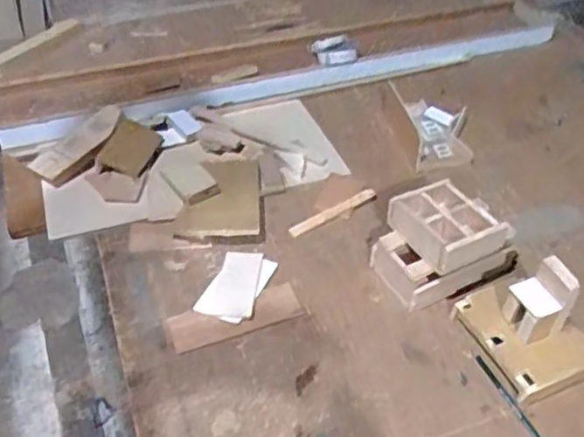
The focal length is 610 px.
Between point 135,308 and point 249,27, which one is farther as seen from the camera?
point 249,27

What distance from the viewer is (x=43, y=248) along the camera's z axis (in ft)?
6.12

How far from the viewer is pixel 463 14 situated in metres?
1.40

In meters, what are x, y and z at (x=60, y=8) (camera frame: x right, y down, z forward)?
(-0.640, -0.582, 1.700)

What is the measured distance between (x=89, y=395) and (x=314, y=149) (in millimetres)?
962

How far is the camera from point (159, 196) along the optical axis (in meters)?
0.97

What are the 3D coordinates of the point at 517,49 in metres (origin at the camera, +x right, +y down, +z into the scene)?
(0.488, -0.365, 1.326)

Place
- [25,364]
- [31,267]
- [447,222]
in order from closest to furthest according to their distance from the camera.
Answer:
[447,222]
[25,364]
[31,267]

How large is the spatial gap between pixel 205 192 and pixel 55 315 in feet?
3.35

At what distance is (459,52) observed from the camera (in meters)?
1.32

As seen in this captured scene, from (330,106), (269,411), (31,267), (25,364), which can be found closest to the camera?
(269,411)

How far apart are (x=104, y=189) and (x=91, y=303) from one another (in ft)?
2.89

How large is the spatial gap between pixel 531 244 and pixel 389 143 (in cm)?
30.6

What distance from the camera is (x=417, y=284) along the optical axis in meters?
0.83

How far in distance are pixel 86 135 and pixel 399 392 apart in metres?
0.66

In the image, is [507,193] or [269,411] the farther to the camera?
[507,193]

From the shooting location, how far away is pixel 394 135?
1.09 metres

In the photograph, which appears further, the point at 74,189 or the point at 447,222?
the point at 74,189

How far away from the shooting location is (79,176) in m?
1.02

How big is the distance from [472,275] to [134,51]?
2.882 ft

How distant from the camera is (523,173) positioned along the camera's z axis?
1025mm

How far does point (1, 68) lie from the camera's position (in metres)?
1.20

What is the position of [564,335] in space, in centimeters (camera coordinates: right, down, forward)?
(33.2, 14.2, 74.9)
